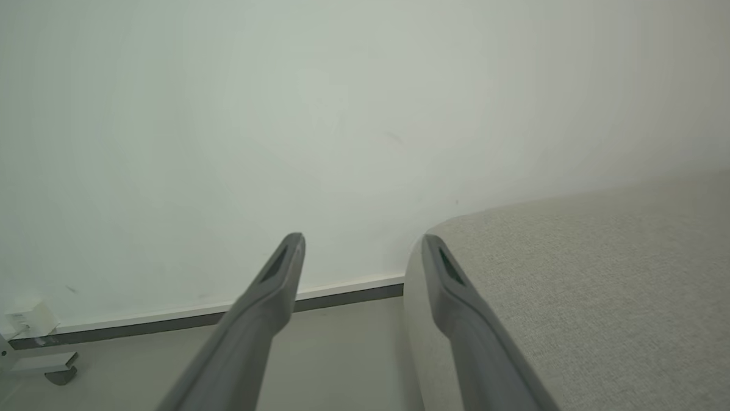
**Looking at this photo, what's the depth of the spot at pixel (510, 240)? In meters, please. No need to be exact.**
about 0.37 meters

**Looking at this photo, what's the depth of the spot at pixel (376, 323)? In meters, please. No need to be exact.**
about 0.75 meters

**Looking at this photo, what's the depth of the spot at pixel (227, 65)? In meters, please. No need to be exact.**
about 0.59 meters

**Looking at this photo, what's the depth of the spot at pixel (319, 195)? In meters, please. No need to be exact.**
about 0.70 meters

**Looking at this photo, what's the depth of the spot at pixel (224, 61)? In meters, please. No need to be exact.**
about 0.58 meters

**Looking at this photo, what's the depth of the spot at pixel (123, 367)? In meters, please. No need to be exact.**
about 0.73 meters

